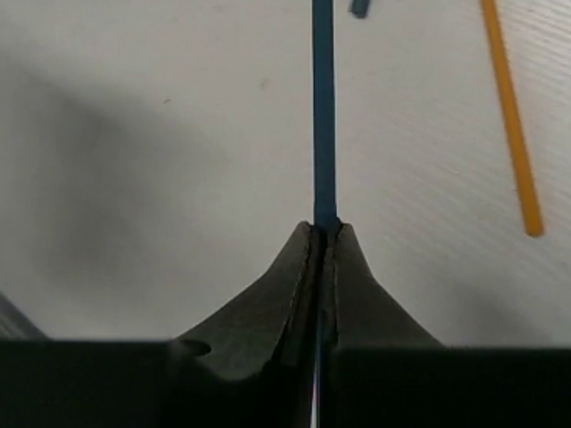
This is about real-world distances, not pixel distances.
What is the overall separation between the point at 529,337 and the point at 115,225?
234 mm

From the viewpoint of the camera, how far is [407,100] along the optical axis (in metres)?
0.264

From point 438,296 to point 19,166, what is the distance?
282mm

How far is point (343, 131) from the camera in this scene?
282 mm

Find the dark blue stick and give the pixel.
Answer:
(318, 22)

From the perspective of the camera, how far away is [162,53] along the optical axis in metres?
0.336

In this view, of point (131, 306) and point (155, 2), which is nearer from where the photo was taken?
point (155, 2)

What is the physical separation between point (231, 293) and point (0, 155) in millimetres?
198

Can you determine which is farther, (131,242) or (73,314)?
(73,314)

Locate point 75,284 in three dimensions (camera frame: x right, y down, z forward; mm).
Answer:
(-125, 42, 382)

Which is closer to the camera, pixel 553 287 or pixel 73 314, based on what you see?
pixel 553 287

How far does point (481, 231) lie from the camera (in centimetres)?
25.1

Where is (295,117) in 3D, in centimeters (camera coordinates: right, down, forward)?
(0.5, -4.7, 29.4)

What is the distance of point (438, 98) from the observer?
256mm

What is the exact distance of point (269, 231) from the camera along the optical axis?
0.307m

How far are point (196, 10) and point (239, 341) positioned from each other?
0.276 meters

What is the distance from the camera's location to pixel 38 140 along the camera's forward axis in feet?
1.289

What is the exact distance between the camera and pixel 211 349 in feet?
0.248
